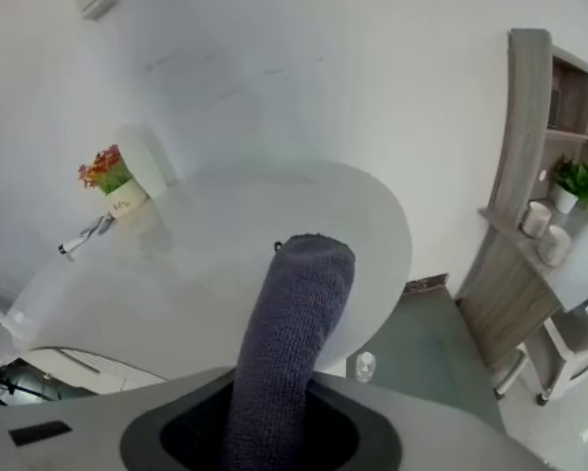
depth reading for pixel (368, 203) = 25.6 cm.
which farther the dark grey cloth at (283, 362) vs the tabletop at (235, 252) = The tabletop.
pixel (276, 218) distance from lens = 27.0 cm.
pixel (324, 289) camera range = 10.2 cm.
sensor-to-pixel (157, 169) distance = 50.8 cm.
